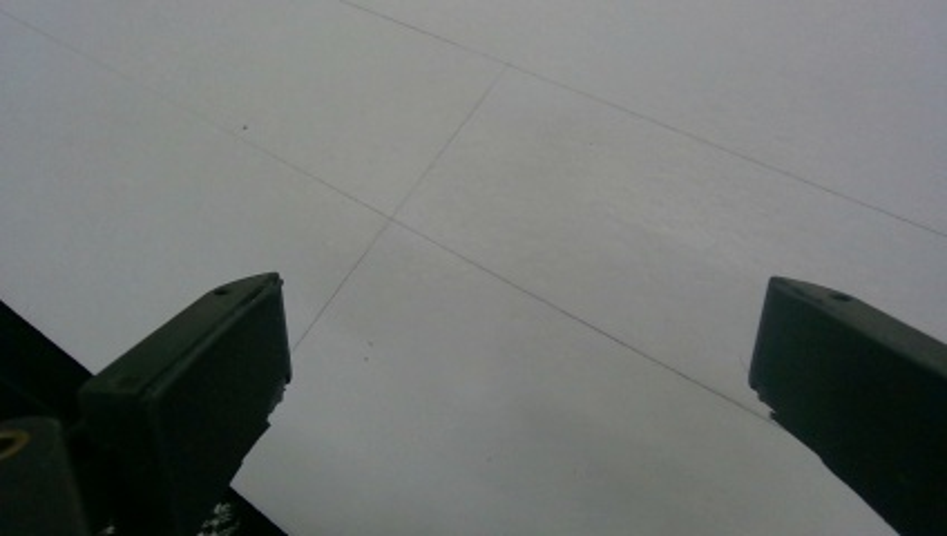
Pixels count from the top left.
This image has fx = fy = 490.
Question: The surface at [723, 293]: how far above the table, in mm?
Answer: 0

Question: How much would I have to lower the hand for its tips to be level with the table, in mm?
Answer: 62

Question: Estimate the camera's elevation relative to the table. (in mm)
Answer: 169

